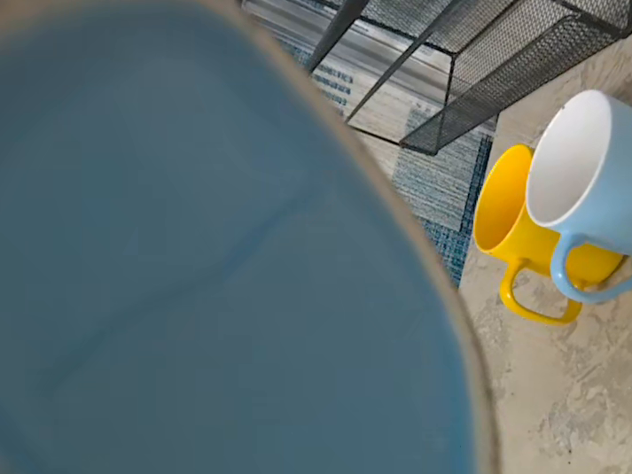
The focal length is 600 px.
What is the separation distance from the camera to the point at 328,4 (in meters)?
0.670

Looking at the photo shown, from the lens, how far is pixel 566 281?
345 mm

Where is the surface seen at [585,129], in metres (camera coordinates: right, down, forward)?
(0.174, -0.064, 0.369)

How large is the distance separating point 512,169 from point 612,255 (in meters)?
0.098

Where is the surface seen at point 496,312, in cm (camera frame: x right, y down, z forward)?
(18.8, 7.4, 59.7)

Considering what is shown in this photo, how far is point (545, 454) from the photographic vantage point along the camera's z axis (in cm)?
44.8

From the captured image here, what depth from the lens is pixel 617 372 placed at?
39.9cm

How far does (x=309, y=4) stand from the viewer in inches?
28.59

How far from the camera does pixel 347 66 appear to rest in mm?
781

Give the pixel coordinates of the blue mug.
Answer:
[142, 344]

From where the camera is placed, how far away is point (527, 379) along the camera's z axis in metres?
0.505

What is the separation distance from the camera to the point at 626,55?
0.511 m

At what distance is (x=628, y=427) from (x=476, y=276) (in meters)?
0.309
